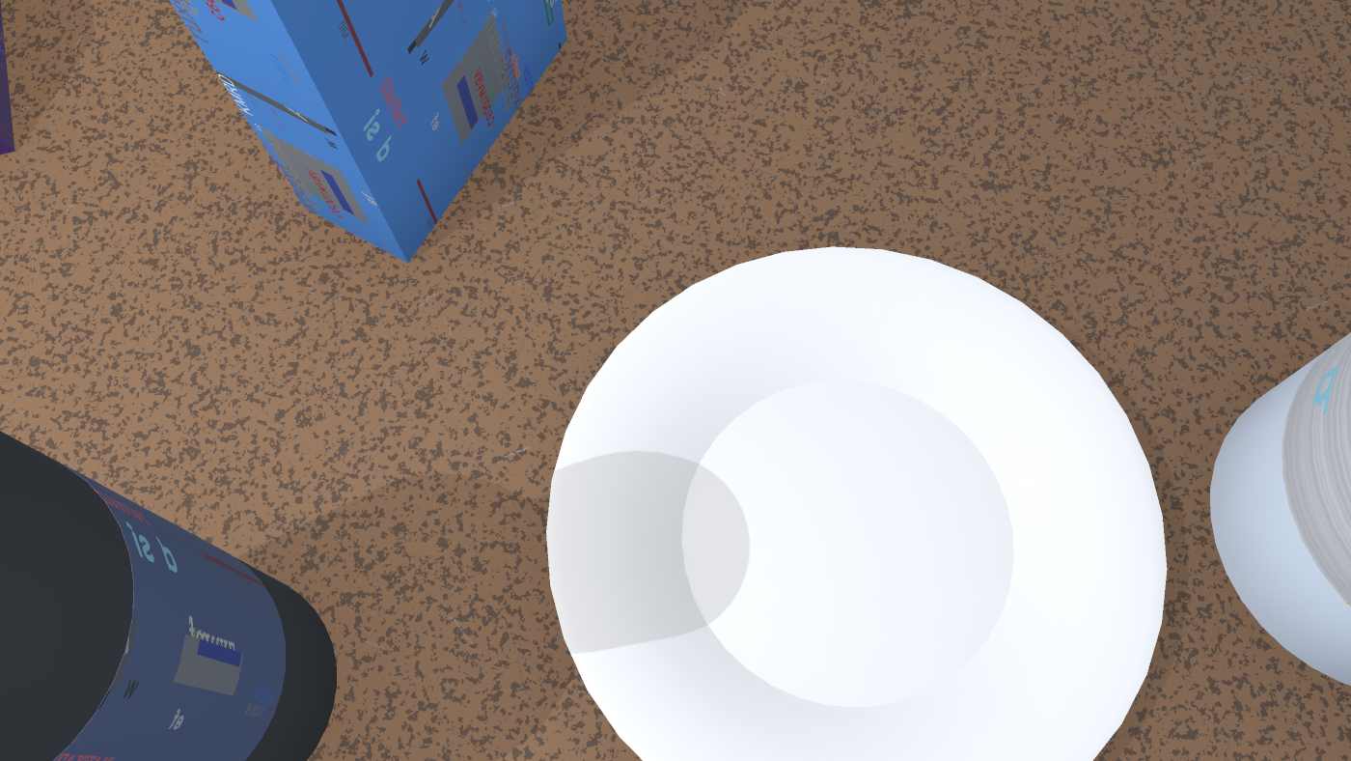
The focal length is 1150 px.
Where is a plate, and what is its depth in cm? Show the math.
Pixel: (855, 523)
Opposite edges: (549, 504), (1159, 504)
Span in the image = 1159 - 549 = 610 px
Actual span ≈ 15.4 cm
Depth = focal length * actual span / span in the image = 1150 * 15.4 / 610 = 29.0 cm
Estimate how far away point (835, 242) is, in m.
0.336
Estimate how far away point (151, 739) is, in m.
0.204
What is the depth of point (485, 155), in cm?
34.7
